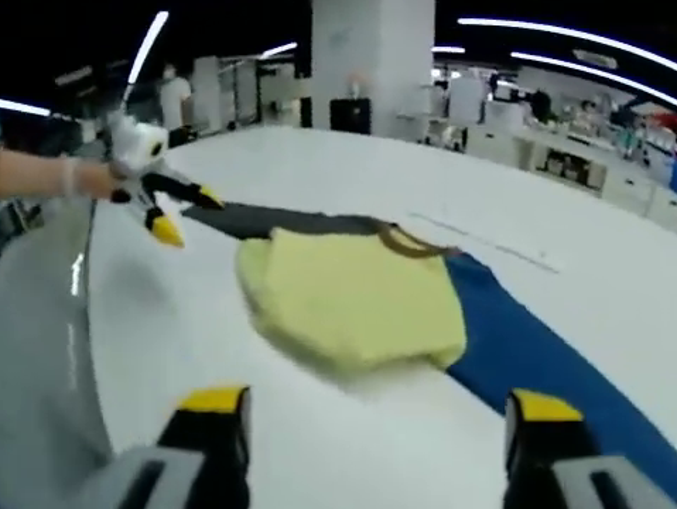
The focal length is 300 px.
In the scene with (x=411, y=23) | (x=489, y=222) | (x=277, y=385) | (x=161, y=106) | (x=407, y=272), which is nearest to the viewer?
(x=277, y=385)

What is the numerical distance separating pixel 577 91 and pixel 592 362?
651.7 cm

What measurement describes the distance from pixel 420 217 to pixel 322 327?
35.5cm

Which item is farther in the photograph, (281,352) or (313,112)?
(313,112)

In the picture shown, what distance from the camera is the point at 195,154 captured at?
1.22 m

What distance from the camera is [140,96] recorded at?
13.844 ft

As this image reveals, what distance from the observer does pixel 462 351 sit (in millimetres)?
268

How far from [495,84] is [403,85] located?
3.22 meters

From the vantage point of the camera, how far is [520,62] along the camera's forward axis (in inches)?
172.92

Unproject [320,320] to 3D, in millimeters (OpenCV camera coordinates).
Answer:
(-18, 61, 274)

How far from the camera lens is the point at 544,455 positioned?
53 mm

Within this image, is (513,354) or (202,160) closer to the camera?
(513,354)

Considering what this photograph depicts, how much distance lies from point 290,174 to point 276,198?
184 millimetres

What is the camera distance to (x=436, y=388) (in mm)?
240

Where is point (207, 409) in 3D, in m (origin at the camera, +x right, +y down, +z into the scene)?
(-0.046, 0.052, 0.086)

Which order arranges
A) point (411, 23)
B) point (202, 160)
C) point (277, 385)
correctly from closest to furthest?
point (277, 385), point (202, 160), point (411, 23)

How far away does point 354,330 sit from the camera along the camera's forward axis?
26.7 cm

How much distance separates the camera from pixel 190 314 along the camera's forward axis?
0.34m

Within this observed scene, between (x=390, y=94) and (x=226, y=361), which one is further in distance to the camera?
(x=390, y=94)

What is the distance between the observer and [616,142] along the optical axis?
3.14m

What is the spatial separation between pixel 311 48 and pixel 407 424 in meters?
3.70

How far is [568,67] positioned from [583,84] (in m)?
0.44

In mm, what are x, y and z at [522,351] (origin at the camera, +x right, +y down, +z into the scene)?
(191, 104, 261)
